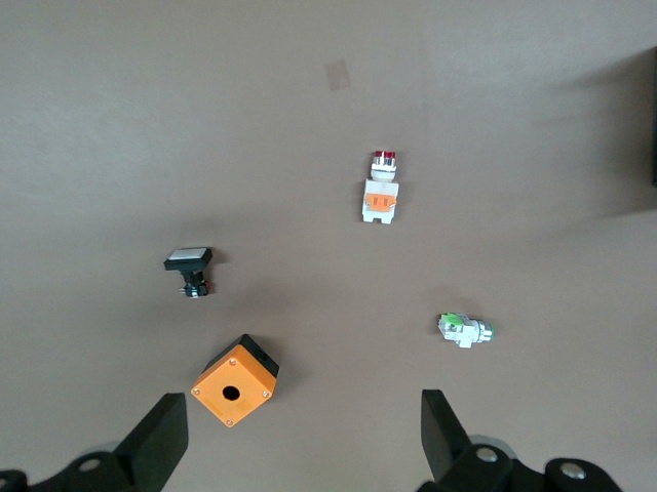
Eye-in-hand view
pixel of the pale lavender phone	Pale lavender phone not visible
